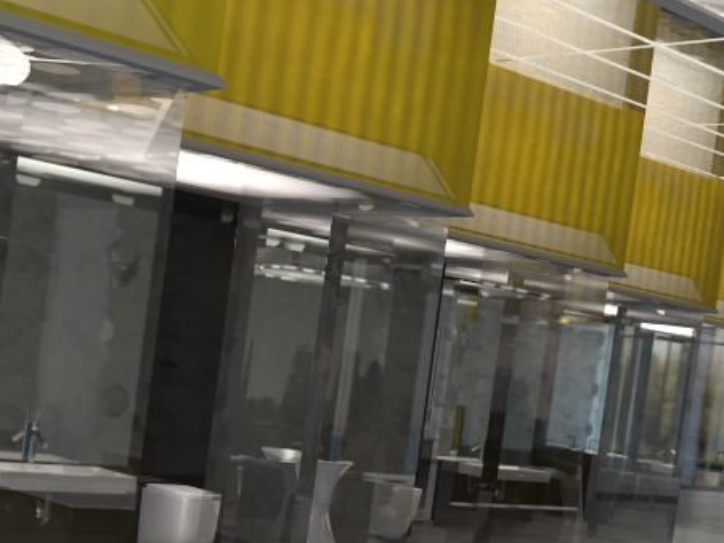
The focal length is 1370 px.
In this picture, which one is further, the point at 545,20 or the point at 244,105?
the point at 545,20

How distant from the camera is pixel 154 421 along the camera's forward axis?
14.3 m

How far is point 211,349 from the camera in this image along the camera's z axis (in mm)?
14860

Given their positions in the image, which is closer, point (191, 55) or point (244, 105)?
point (191, 55)

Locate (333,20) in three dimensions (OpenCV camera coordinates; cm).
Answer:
(-26, -209, 1174)

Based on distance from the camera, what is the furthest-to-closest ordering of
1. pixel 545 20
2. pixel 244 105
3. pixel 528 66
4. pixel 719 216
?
pixel 719 216 → pixel 528 66 → pixel 545 20 → pixel 244 105

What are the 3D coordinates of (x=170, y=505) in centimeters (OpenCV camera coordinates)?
(-198, 241, 1387)

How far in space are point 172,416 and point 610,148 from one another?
21.3ft

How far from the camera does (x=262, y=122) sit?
36.8 ft

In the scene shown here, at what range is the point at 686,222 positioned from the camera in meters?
21.5

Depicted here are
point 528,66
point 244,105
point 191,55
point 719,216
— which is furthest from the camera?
point 719,216

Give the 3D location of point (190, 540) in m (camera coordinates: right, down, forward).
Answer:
(-1.77, 2.76, 13.80)

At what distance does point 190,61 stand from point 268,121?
10.9 ft

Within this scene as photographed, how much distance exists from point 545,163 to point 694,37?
114 inches

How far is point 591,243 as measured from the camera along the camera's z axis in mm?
17139

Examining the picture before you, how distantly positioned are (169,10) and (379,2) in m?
4.53

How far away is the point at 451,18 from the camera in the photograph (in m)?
12.8

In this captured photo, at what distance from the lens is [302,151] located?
11.5m

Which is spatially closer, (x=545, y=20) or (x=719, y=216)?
(x=545, y=20)

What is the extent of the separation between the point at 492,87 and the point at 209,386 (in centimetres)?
456

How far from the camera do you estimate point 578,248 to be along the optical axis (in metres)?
17.0

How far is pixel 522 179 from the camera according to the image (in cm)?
1613

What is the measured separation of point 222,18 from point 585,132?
31.1 ft
